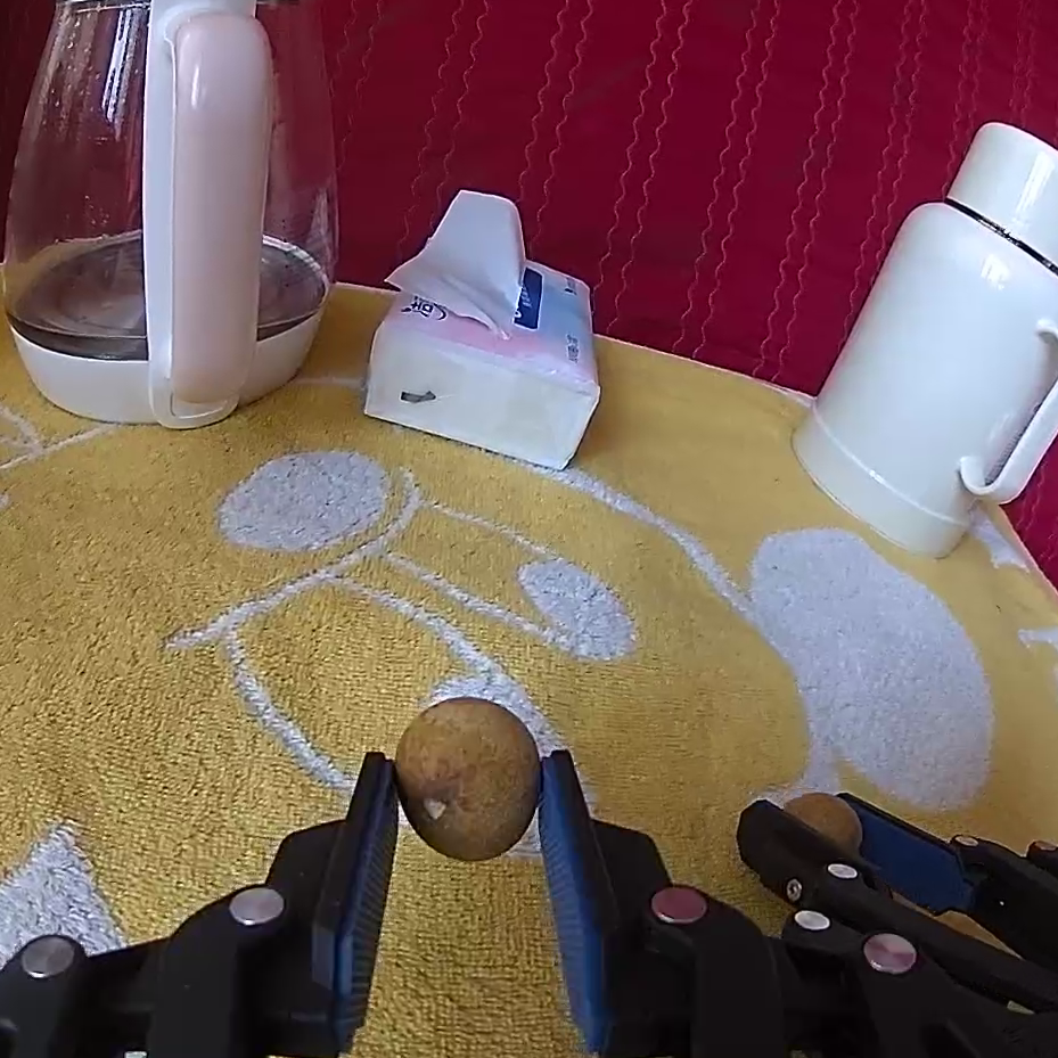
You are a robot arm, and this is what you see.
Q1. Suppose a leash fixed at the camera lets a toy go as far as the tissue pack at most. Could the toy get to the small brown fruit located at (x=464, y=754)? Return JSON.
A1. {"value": "yes"}

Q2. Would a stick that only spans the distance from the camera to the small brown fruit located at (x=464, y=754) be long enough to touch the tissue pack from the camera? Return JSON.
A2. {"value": "no"}

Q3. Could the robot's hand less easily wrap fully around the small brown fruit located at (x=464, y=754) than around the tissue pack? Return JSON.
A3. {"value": "no"}

